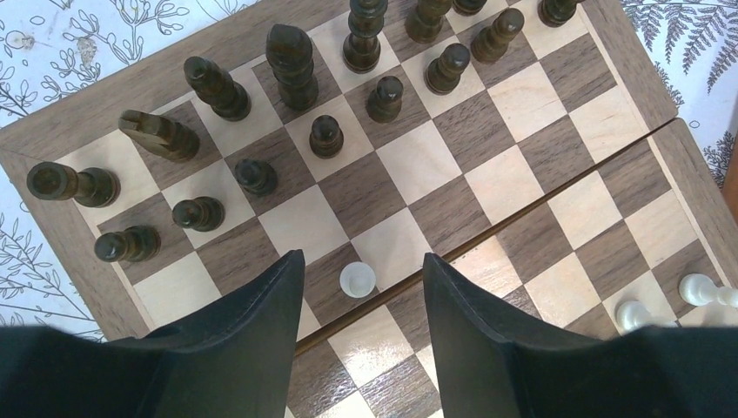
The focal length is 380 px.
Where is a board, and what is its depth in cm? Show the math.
Pixel: (434, 174)
Opposite edges: (66, 268), (637, 44)
Size in pixels = sqrt((637 - 66)^2 + (268 - 44)^2) = 613 px
Real size: about 28.7 cm
Distance from the camera = focal length * real size / size in pixels = 380 * 28.7 / 613 = 17.8 cm
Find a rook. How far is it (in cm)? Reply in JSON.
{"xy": [55, 183], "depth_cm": 13.3}
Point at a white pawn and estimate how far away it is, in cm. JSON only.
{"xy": [701, 292], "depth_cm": 18.0}
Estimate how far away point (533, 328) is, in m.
0.074
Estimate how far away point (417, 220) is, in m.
0.174
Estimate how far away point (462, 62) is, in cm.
15.0
